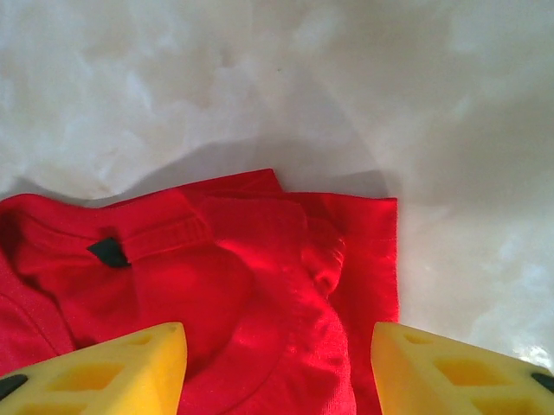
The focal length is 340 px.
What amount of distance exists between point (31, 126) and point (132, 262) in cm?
9.1

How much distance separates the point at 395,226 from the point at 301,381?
0.210 feet

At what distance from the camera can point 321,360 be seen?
116 mm

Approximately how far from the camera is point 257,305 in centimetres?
12.2

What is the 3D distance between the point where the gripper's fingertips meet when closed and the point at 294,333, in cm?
2.5

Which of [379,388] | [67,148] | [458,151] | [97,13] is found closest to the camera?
[379,388]

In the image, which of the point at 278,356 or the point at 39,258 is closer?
the point at 278,356

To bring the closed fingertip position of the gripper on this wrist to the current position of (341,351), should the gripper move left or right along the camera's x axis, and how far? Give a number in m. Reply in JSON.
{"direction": "right", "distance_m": 0.021}

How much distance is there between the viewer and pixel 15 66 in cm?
16.4

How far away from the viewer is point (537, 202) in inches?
4.23

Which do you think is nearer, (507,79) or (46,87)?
(507,79)

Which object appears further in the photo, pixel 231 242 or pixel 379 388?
pixel 231 242

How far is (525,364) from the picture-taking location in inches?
2.65

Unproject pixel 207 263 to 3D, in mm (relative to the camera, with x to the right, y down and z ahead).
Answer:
(-28, 21, 136)

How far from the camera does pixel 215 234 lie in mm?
116

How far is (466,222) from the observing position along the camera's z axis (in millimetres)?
116

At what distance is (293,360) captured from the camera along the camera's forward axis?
119 millimetres

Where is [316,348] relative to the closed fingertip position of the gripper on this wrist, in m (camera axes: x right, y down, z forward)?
(0.013, 0.012, 0.022)

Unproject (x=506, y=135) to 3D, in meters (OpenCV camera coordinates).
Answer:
(0.072, -0.024, 0.106)

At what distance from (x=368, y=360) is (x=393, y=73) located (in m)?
0.102

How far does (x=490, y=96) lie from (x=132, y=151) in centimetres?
14.1

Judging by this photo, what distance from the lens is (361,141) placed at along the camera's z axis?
120 millimetres

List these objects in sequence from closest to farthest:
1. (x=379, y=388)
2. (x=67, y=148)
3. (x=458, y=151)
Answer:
(x=379, y=388)
(x=458, y=151)
(x=67, y=148)

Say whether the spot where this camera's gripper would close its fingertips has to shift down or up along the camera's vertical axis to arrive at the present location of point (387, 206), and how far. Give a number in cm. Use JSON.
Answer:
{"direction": "up", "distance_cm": 3.7}

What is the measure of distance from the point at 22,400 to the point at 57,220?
13.4cm

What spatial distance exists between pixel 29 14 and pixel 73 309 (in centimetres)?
14.0

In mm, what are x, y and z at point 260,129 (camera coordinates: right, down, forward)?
(-7, -32, 131)
